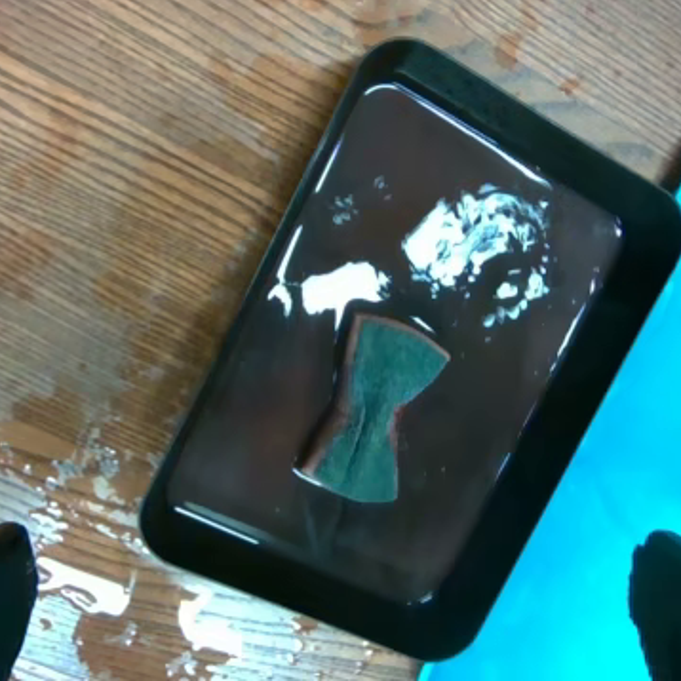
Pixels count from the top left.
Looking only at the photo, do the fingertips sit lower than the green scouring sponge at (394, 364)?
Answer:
Yes.
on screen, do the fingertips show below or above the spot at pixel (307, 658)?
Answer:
In the image, the fingertips are above the spot at pixel (307, 658).
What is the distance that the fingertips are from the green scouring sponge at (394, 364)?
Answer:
It's 21.7 centimeters.
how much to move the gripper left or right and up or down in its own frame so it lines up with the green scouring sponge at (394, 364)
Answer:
It's 3.0 centimeters to the right and 7.4 centimeters down.
